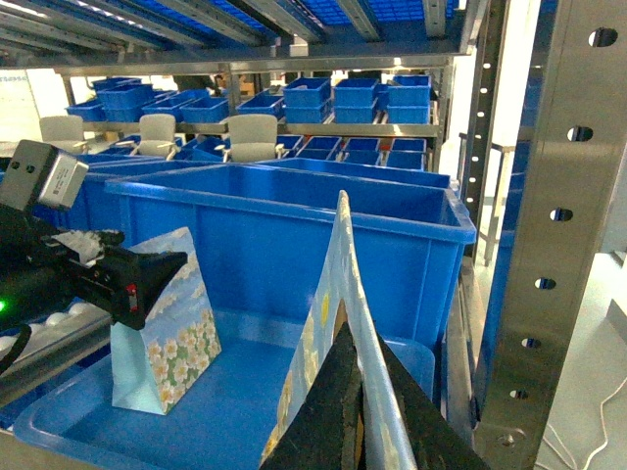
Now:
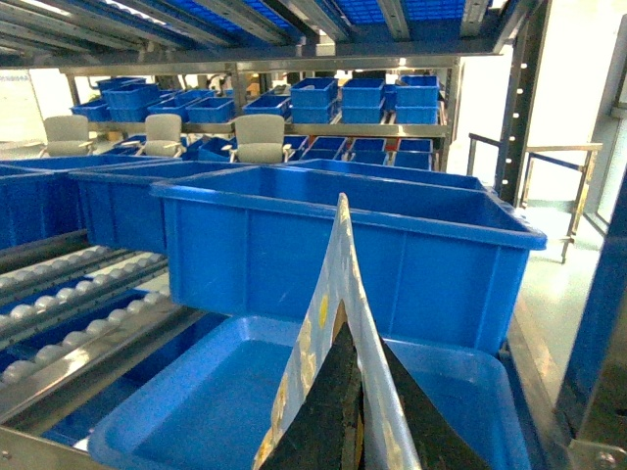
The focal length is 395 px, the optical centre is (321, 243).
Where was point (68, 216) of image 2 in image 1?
[44, 215]
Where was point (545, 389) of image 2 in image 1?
[468, 378]
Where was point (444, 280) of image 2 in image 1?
[380, 273]
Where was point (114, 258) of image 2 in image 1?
hidden
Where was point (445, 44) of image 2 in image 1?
[413, 45]
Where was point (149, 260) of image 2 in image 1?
hidden
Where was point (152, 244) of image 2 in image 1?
hidden
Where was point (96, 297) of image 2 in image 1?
hidden
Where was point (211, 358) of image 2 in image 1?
hidden
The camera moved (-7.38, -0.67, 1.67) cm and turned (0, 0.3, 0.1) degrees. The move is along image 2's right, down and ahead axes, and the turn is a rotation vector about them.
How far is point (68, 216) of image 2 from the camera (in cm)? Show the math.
Same point in image 1: (44, 215)
Lens distortion: small
Without the rotation = (44, 215) rotated by (0, -0.3, -0.1) degrees = (41, 215)
Shift in x = 41 - 68 = -27 px
Pixels from centre = 41 - 321 = -280 px
Depth = (focal length × move right - pixels from centre × move ahead) / shift = (395 × (-7.38) - (-280) × 1.67) / (-27) = (-2915.1 - (-467.6)) / (-27) = -2447.5 / (-27) = 90.6 cm
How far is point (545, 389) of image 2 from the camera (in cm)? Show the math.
Same point in image 1: (468, 378)
Lens distortion: small
Without the rotation = (468, 378) rotated by (0, -0.3, -0.1) degrees = (466, 377)
Shift in x = 466 - 545 = -79 px
Pixels from centre = 466 - 321 = 145 px
Depth = (focal length × move right - pixels from centre × move ahead) / shift = (395 × (-7.38) - 145 × 1.67) / (-79) = (-2915.1 - 242.15) / (-79) = -3157.25 / (-79) = 40.0 cm
